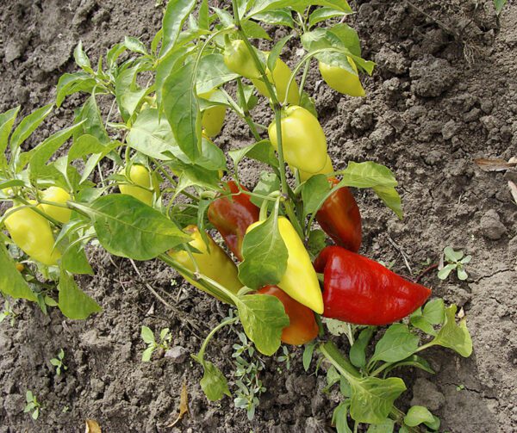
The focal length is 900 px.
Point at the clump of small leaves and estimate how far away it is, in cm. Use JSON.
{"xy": [247, 376], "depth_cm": 105.0}
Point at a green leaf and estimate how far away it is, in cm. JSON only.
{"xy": [132, 227], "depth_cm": 76.6}
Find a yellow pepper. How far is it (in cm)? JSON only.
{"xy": [297, 269], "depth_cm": 81.9}
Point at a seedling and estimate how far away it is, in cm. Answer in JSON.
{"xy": [154, 343], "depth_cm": 109.7}
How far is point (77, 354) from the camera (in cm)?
115.6
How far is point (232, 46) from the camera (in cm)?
76.8
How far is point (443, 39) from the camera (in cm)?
103.5
